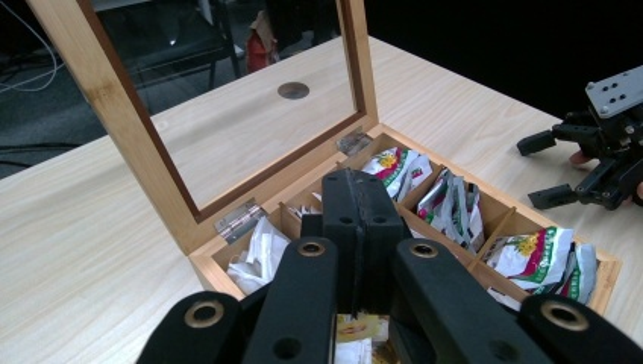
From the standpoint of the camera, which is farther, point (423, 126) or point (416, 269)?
point (423, 126)

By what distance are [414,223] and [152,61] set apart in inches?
8.52

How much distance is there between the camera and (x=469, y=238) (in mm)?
247

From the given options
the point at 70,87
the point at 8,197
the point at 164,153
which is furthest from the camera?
the point at 70,87

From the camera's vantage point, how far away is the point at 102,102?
0.592ft

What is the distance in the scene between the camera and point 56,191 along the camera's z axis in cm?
36.7

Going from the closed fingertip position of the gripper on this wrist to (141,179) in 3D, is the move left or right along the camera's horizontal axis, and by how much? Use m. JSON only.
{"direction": "left", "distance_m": 0.122}

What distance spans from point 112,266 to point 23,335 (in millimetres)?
77

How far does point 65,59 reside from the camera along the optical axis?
0.17 meters

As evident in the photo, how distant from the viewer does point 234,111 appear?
0.24 m

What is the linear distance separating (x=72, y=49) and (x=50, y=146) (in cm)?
152.0

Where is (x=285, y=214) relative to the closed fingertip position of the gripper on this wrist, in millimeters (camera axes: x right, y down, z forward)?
(-39, 19, 158)

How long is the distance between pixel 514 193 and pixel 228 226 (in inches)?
13.13

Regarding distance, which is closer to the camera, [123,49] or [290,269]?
[290,269]

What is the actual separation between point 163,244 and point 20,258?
5.14 inches

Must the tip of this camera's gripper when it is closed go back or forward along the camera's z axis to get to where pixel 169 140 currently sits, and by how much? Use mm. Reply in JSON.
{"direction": "forward", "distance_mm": 98}

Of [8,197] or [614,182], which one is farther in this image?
[8,197]

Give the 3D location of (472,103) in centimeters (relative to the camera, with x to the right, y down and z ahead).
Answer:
(23.5, -12.2, 51.2)

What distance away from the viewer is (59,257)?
31.4 cm

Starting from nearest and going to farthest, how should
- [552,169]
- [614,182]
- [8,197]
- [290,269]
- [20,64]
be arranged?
1. [290,269]
2. [614,182]
3. [8,197]
4. [552,169]
5. [20,64]

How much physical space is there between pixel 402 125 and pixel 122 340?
40.4 cm

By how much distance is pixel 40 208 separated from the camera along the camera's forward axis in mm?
352

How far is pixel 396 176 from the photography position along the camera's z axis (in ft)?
1.05

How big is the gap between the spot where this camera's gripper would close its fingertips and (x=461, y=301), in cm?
5.9

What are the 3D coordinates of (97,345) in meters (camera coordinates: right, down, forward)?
(-0.180, 0.131, 0.263)

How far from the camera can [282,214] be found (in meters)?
0.28

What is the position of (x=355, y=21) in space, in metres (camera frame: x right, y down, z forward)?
(0.030, -0.143, 0.293)
